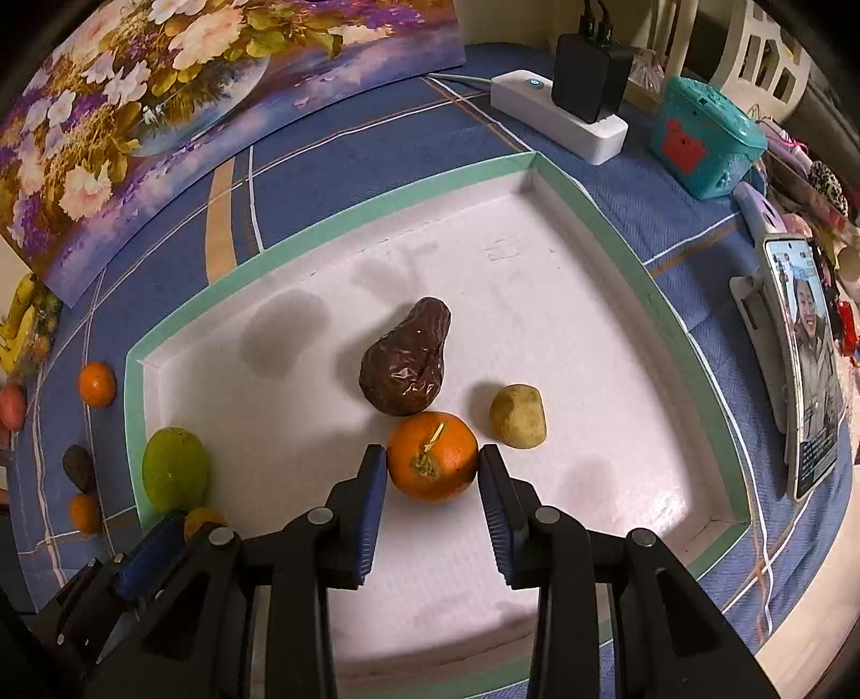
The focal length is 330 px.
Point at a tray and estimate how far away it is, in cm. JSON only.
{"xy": [556, 287], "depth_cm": 15.8}
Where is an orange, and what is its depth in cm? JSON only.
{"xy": [431, 455], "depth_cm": 11.0}
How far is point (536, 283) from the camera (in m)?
0.159
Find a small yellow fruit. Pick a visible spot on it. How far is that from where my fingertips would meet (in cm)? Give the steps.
Where the fingertips would meet: at (431, 459), depth ≈ 12.9 cm
Small yellow fruit: at (518, 415), depth ≈ 12.1 cm
Forward = object depth - fingertip depth = 12.1 - 12.9 = -0.8 cm
Right of the fingertips ≈ 3.3 cm
Down from the fingertips ≈ -1.9 cm
Straight-line distance = √(forward² + right² + down²) = √((-0.8)² + 3.3² + (-1.9)²) = 3.9 cm
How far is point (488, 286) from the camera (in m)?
0.162
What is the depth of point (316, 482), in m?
0.143
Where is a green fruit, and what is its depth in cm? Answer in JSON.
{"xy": [174, 468], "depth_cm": 12.1}
